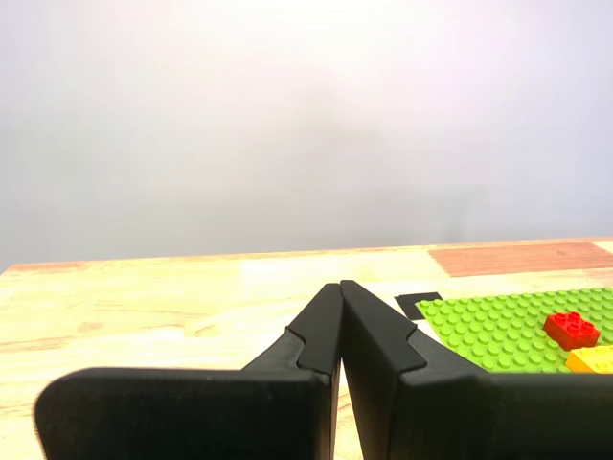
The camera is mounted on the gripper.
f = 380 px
Operator: Find the distance between the red brick at (x=573, y=329) and the camera. Answer in cm.
Robot: The red brick at (x=573, y=329) has a depth from the camera of 35.9 centimetres.
Operator: hey which is further back, the yellow brick at (x=593, y=359) or the green baseplate at (x=518, y=327)
Robot: Between the yellow brick at (x=593, y=359) and the green baseplate at (x=518, y=327), the object deeper in the scene is the green baseplate.
Operator: What's the depth of point (x=82, y=333) in this frame in cm?
Robot: The camera sees point (x=82, y=333) at a depth of 36.7 centimetres.
Operator: Does the camera see point (x=580, y=140) at a greater distance than point (x=193, y=115)? Return a boolean.
Robot: true
Operator: In this picture, how far from the camera is point (x=460, y=234) in cm?
Robot: Point (x=460, y=234) is at a depth of 119.9 centimetres.
